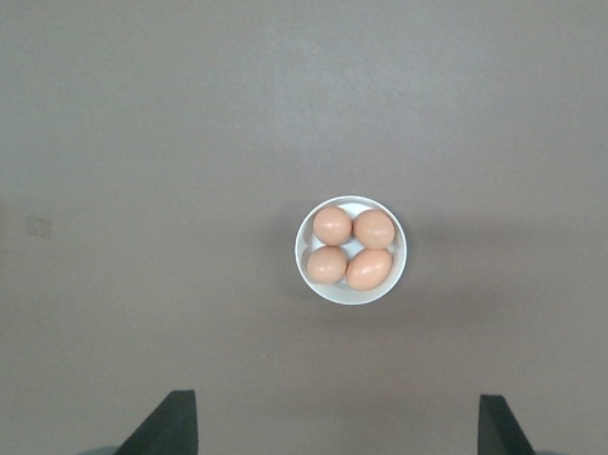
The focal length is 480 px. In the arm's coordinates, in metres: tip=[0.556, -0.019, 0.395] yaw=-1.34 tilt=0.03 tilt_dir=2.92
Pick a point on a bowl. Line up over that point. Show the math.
Bowl: at (354, 204)
Where the gripper would land: (364, 240)
Error right in the picture ≈ -0.011 m
Error up in the picture ≈ 0.035 m
Picture right, in the arm's axes = (cos(yaw), sin(yaw)) = (cos(-1.34), sin(-1.34)) = (0.229, -0.973)
Picture up, in the arm's axes = (-sin(yaw), cos(yaw)) = (0.973, 0.229)
Move = error right × picture right + error up × picture up = -0.011 × (0.229, -0.973) + 0.035 × (0.973, 0.229) = (0.032, 0.019) m
Target = tip + move = (0.556, -0.019) + (0.032, 0.019) = (0.588, 0.000) m
Length of the move = √(0.032² + 0.019²) = 0.037 m
Lined up to begin with (within 0.02 m)? 0.037 ≥ 0.02, so no
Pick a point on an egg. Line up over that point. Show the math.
Egg: at (368, 269)
Where the gripper would land: (364, 240)
Error right in the picture ≈ 0.004 m
Error up in the picture ≈ -0.028 m
Picture right, in the arm's axes = (cos(yaw), sin(yaw)) = (cos(-1.34), sin(-1.34)) = (0.229, -0.973)
Picture up, in the arm's axes = (-sin(yaw), cos(yaw)) = (0.973, 0.229)
Move = error right × picture right + error up × picture up = 0.004 × (0.229, -0.973) + (-0.028) × (0.973, 0.229) = (-0.026, -0.010) m
Target = tip + move = (0.556, -0.019) + (-0.026, -0.010) = (0.530, -0.029) m
Length of the move = √((-0.026)² + (-0.010)²) = 0.028 m
Lined up to begin with (within 0.02 m)? 0.028 ≥ 0.02, so no
